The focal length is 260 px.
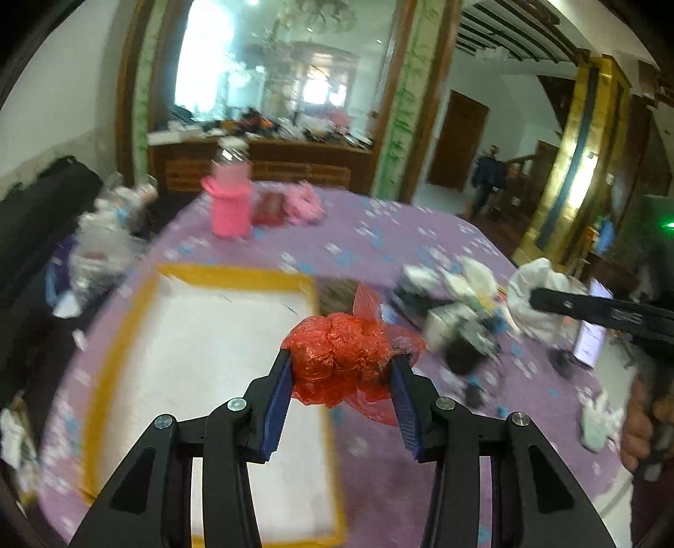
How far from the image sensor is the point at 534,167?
271.8 centimetres

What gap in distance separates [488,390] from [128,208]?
4.167 feet

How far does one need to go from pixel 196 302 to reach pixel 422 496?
0.338 metres

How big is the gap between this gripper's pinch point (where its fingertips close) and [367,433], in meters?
0.139

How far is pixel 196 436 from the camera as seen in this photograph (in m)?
0.060

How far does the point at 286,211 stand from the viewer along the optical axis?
1.824ft

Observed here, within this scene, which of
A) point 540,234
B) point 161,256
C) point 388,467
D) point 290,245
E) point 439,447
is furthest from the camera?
point 540,234

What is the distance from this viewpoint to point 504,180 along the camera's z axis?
8.572 feet

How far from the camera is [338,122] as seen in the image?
3.967 ft

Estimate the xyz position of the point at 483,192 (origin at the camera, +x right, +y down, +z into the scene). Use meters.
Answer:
(1.827, -1.233, 2.817)

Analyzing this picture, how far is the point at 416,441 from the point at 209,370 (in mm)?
239

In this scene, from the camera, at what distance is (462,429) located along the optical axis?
0.060m

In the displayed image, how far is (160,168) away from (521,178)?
407.2 cm

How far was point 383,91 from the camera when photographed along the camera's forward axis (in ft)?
3.337

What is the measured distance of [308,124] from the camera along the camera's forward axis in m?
1.082

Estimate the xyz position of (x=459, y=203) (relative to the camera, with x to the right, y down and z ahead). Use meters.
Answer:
(2.080, -1.490, 4.069)

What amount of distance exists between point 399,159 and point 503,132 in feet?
14.282

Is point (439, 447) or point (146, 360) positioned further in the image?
point (146, 360)

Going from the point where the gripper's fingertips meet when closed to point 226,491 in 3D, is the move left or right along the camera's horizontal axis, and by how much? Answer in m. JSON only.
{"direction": "left", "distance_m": 0.025}

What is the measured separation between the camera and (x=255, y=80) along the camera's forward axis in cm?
101.2

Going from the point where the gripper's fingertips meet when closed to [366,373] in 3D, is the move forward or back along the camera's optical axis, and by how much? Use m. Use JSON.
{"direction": "back", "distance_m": 0.028}

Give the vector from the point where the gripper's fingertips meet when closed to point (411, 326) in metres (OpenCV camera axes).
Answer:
(0.099, 0.019, 0.219)

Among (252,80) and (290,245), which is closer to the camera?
(290,245)

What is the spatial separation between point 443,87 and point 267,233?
127.5cm

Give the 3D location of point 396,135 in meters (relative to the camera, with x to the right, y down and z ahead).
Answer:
(0.312, -0.854, 1.254)

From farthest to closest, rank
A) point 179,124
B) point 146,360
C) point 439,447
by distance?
point 179,124 > point 146,360 > point 439,447

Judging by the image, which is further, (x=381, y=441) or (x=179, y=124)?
(x=179, y=124)
